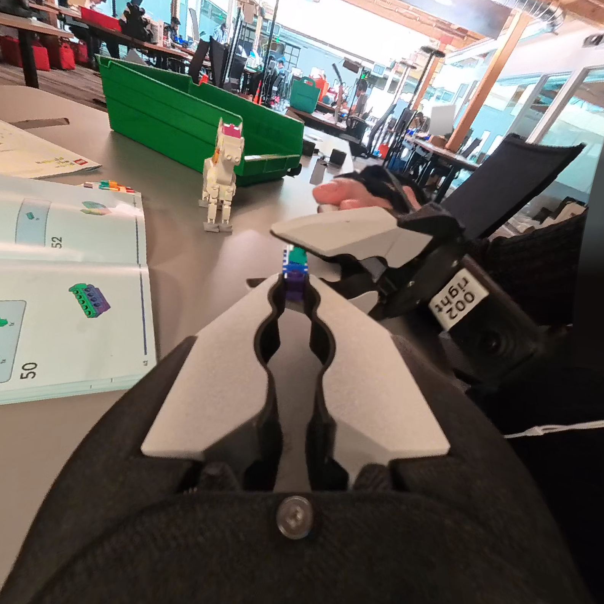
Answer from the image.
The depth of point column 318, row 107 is 4.246 m.
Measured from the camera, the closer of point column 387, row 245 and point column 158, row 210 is point column 387, row 245.
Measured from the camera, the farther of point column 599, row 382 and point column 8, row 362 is point column 599, row 382.
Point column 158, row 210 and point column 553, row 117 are 6.443 m apart.
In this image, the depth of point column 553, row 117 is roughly 4.713 m.
